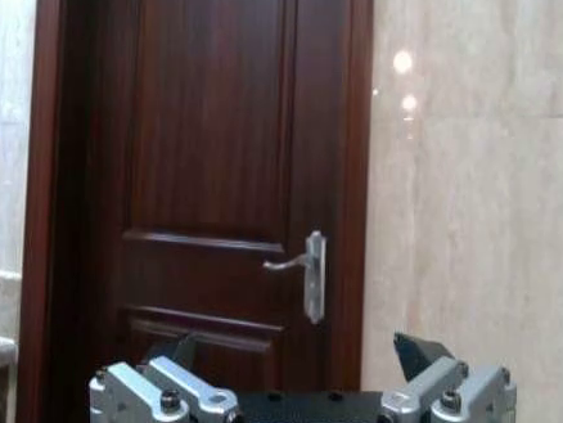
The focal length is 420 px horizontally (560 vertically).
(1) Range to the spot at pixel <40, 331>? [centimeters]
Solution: 101.6 centimeters.
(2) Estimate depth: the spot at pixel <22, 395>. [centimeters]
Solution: 102.3 centimeters.
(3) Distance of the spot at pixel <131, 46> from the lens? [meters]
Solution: 1.108 meters.
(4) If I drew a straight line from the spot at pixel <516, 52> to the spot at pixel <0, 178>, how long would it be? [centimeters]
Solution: 121.3 centimeters.
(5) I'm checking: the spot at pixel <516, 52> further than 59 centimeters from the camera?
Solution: Yes.
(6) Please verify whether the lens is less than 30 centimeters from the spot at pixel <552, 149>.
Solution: No.
